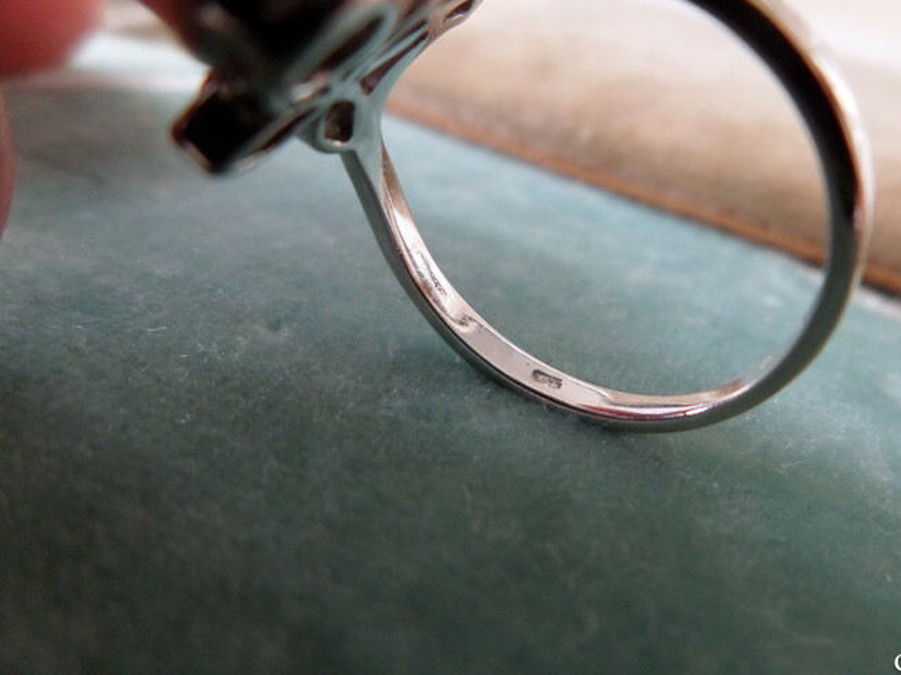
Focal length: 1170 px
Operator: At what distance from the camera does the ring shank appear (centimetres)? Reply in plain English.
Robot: Looking through the camera, the ring shank is about 4.6 cm away.
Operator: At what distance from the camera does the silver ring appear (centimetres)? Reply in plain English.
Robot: Looking through the camera, the silver ring is about 4.3 cm away.
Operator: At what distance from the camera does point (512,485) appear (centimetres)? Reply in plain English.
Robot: Looking through the camera, point (512,485) is about 5.1 cm away.
